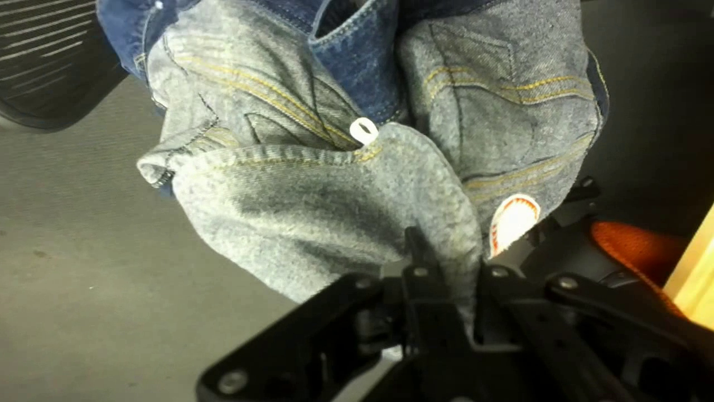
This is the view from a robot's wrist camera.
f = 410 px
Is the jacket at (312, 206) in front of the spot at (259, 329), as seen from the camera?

yes

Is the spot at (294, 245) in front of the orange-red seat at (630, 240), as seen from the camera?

yes

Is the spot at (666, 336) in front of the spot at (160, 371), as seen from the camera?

yes

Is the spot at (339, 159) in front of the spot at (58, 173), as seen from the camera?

yes

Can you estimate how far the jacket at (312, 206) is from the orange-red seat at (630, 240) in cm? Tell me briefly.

The real-world distance between the orange-red seat at (630, 240) and the jacket at (312, 206) is approximately 118.5cm.

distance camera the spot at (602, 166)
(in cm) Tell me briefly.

The camera is separated from the spot at (602, 166) by 150.4cm.

